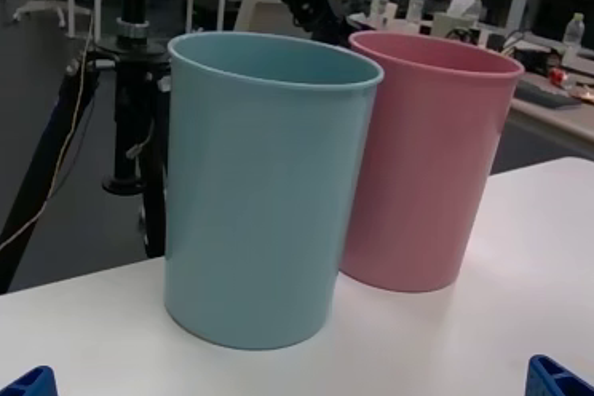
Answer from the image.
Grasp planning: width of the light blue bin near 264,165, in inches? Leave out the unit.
6
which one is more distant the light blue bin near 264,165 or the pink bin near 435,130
pink bin
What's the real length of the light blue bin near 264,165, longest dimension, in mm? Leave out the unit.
265
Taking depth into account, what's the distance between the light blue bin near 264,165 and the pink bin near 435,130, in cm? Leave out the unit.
18
